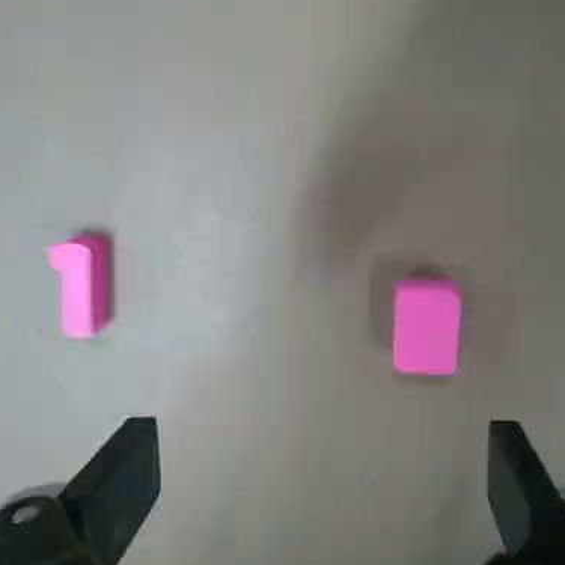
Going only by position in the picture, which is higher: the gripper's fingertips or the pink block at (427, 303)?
The pink block at (427, 303).
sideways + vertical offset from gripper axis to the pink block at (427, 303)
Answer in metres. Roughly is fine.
Right 0.03 m / up 0.02 m.
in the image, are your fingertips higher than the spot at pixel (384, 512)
Yes.
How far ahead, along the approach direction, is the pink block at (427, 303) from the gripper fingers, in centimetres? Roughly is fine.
5 cm.
